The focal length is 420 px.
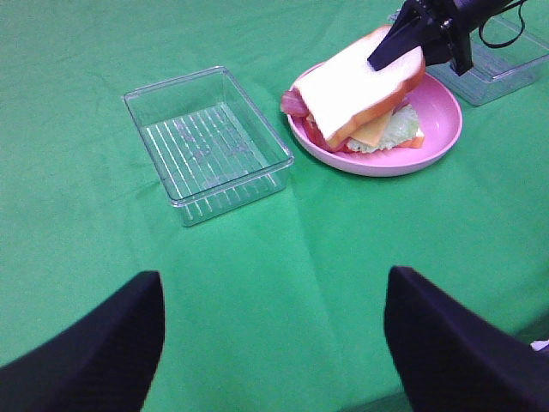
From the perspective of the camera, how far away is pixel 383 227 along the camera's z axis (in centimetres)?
43.5

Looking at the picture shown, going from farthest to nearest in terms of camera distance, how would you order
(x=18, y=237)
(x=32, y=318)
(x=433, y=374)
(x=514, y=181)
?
(x=514, y=181)
(x=18, y=237)
(x=32, y=318)
(x=433, y=374)

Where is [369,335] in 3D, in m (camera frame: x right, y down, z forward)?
(0.082, 0.126, 0.363)

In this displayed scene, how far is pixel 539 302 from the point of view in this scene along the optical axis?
0.383 m

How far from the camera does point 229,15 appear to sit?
72.3 cm

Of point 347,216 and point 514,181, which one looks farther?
point 514,181

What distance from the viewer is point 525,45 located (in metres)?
0.622

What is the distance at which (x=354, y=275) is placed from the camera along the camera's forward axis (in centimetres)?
39.9

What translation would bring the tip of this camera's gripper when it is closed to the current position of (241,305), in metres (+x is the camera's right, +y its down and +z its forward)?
(-0.028, 0.074, 0.259)

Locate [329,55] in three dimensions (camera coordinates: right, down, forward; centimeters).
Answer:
(8.6, -19.9, 64.2)

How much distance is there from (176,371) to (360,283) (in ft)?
0.580

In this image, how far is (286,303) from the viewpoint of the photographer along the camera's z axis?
0.380m

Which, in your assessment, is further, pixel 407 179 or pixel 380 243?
pixel 407 179

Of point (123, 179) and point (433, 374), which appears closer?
point (433, 374)

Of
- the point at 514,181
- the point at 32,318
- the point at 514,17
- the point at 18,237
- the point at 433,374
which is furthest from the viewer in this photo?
the point at 514,17

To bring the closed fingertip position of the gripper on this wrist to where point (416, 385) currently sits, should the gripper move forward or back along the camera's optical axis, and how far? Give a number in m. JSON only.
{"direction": "back", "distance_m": 0.020}

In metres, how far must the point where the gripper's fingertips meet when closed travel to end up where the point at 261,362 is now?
0.253

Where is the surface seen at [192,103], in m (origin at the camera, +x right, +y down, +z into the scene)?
(-0.104, -0.109, 0.550)

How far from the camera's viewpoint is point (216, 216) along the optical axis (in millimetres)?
444

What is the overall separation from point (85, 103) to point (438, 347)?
0.574m

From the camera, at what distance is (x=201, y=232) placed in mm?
430

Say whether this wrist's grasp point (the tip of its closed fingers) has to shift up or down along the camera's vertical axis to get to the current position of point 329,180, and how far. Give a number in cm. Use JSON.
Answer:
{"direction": "up", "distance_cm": 3.9}

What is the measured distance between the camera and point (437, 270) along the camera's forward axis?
403mm

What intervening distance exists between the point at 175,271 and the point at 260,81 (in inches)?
12.22

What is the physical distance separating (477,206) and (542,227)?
0.064 meters

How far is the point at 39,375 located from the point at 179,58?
618mm

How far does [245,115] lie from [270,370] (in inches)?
11.51
